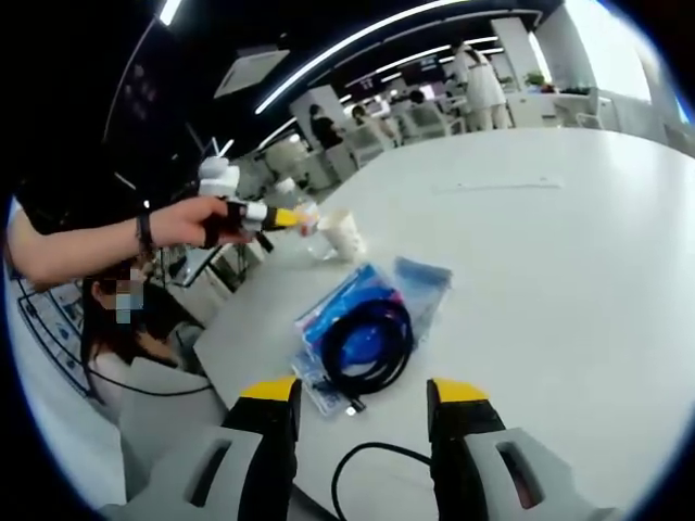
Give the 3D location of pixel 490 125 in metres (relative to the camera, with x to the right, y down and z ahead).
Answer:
(1.470, -1.629, 1.866)

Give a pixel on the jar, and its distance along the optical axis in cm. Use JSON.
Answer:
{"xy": [337, 231], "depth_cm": 37.0}

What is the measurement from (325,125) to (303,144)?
50.31 inches

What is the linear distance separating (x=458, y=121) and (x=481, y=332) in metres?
2.794

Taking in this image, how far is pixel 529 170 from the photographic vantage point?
1.243ft

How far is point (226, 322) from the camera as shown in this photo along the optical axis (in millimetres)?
466

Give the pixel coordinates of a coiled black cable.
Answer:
[366, 350]

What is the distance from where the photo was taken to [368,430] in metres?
0.180

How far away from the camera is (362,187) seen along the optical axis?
2.431 ft

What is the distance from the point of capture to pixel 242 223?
0.325 meters

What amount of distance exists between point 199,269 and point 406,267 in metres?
0.476

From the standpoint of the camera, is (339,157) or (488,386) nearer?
(488,386)

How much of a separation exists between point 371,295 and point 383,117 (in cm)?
322.0

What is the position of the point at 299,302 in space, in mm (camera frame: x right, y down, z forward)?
(-103, 54, 392)

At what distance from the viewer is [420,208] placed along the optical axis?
450 mm

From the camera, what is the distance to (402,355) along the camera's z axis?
209 mm

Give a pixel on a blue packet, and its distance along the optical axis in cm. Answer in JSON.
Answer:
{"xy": [326, 320], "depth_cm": 26.9}

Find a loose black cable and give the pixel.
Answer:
(373, 445)

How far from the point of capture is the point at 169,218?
8.81 inches

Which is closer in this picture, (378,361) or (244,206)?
(378,361)

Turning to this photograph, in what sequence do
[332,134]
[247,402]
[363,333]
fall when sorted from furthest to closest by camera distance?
[332,134], [363,333], [247,402]
